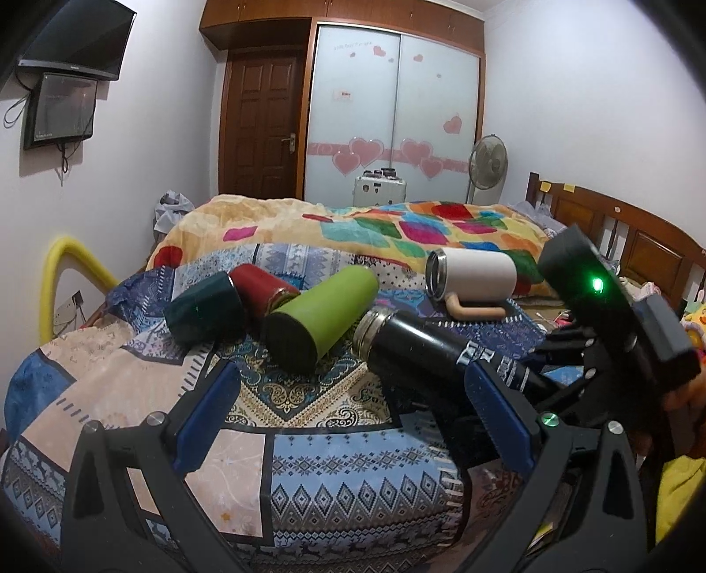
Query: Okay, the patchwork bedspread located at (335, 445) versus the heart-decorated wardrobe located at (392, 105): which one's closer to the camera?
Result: patchwork bedspread
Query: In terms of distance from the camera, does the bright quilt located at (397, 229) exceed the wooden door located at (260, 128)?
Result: no
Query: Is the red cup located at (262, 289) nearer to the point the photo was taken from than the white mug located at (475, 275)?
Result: yes
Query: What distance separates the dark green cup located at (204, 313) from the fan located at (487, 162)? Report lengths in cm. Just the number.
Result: 197.1
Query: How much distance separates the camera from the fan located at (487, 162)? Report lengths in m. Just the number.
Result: 1.620
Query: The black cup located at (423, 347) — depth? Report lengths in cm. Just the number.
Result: 18.6
